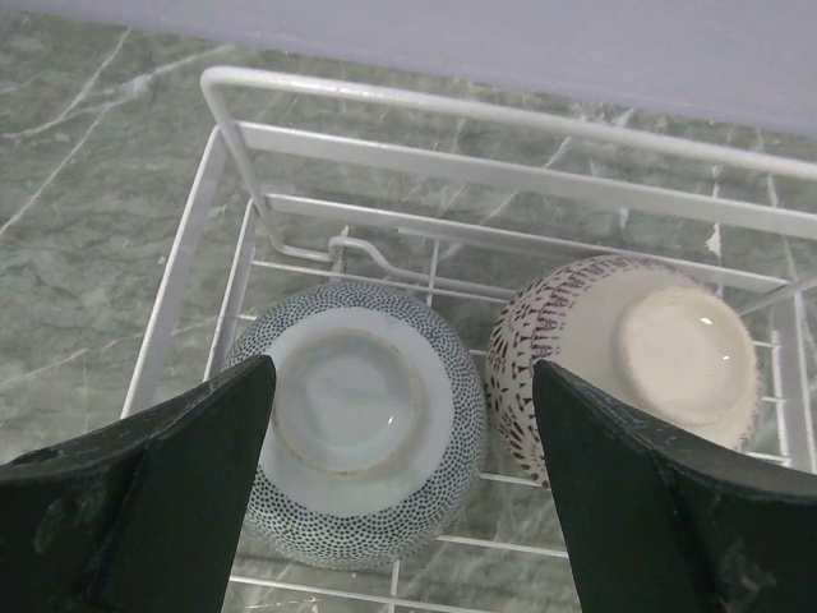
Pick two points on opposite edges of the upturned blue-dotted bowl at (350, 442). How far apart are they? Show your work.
Actual size ≈ 10.2 cm
Edges: (348, 283), (375, 566)
Apparent size = √((375 - 348)² + (566 - 283)²) = 284 px
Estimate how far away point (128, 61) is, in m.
0.316
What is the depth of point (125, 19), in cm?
32.1
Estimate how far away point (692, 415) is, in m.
0.164
